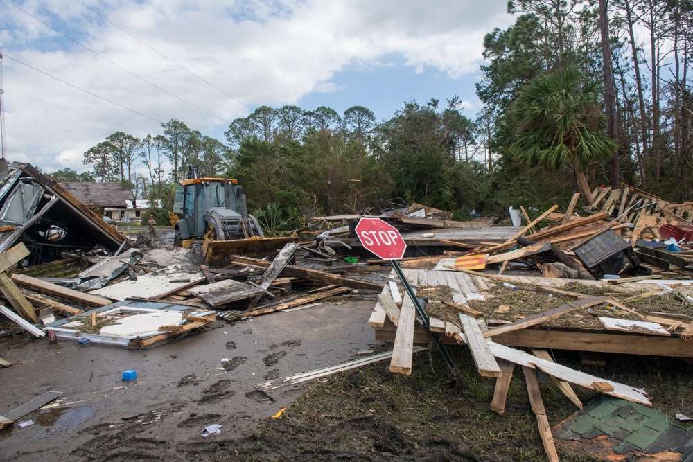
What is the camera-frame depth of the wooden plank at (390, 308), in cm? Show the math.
Opposite edges: (377, 294), (397, 324)
True span across the view ≈ 41.4 cm
Span in pixels = √((397 − 377)² + (324 − 294)²) = 36 px
Focal length ≈ 410 px
Distance from the camera = focal length × true span / span in pixels = 410 × 41.4 / 36 = 471.5 cm
